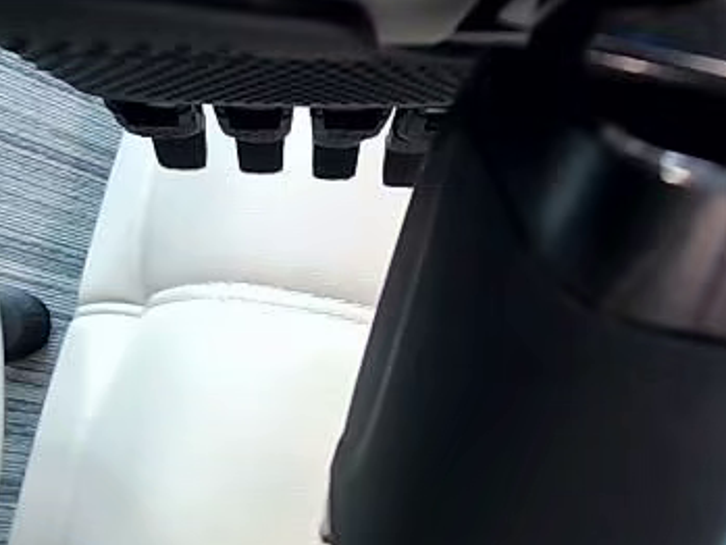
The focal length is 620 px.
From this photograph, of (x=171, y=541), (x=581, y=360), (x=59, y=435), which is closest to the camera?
(x=581, y=360)

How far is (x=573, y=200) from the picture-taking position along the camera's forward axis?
45 mm

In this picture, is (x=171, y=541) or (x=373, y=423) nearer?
(x=373, y=423)

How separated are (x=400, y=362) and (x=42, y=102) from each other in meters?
0.67

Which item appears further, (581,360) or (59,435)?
(59,435)

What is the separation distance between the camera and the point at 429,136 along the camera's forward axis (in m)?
0.11

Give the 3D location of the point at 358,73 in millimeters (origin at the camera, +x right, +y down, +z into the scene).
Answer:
(-1, -22, 69)

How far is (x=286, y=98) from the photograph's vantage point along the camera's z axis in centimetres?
7.9

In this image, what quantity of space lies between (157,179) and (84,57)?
37.0 centimetres

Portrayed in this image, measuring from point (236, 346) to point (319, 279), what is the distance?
5.4cm

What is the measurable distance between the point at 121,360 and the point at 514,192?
36.5cm

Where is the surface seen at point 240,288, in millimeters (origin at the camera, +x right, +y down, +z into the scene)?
(-65, 8, 321)

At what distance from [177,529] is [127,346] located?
0.12 meters

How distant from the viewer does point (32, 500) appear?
1.423 feet

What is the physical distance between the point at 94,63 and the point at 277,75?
0.83 inches

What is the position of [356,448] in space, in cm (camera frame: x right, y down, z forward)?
(-0.1, 2.0, 7.1)

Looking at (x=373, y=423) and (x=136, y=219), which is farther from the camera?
(x=136, y=219)

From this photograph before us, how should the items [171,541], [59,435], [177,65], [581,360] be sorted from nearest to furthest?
[581,360] → [177,65] → [171,541] → [59,435]

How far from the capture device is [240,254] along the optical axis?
0.33 meters

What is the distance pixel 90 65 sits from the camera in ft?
0.22

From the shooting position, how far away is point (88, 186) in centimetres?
63.0

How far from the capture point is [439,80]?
0.224 feet

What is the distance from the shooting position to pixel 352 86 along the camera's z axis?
0.238 feet
